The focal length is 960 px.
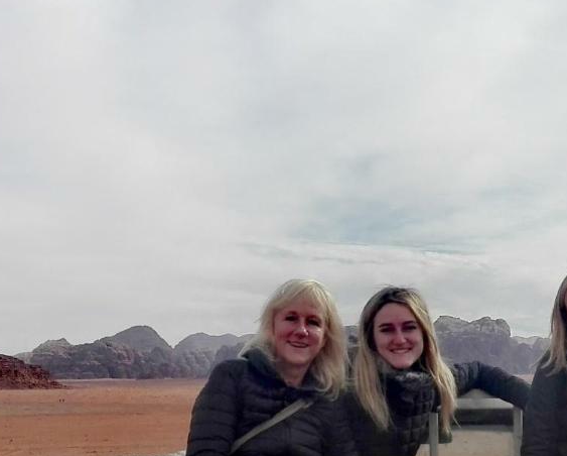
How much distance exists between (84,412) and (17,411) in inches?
112

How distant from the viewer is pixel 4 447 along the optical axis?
21.1m

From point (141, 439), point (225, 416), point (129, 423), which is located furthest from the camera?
point (129, 423)

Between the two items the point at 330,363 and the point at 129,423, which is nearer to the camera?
the point at 330,363

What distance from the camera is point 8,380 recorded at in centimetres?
7570

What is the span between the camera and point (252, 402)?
3.60 metres

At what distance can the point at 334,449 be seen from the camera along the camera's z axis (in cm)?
370

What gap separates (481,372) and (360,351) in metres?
0.68

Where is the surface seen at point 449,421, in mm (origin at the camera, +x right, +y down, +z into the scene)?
(713, 828, 4064)

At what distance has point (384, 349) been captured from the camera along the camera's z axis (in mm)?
3981

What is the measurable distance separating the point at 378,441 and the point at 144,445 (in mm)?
18195

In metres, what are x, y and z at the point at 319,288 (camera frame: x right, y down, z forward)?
(0.15, 0.24, 3.86)

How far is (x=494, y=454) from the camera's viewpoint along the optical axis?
428 cm

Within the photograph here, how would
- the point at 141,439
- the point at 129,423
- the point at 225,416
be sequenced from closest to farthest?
1. the point at 225,416
2. the point at 141,439
3. the point at 129,423

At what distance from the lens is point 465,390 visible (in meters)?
4.27

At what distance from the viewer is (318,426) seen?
3.67m

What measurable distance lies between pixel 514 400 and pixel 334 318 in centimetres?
97

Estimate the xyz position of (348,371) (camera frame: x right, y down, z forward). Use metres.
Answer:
(0.28, 0.60, 3.99)

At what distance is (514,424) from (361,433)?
2.73 feet

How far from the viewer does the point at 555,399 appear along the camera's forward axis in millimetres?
3845

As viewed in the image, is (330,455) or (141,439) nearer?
(330,455)

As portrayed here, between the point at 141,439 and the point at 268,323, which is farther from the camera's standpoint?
the point at 141,439

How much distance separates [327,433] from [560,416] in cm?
96
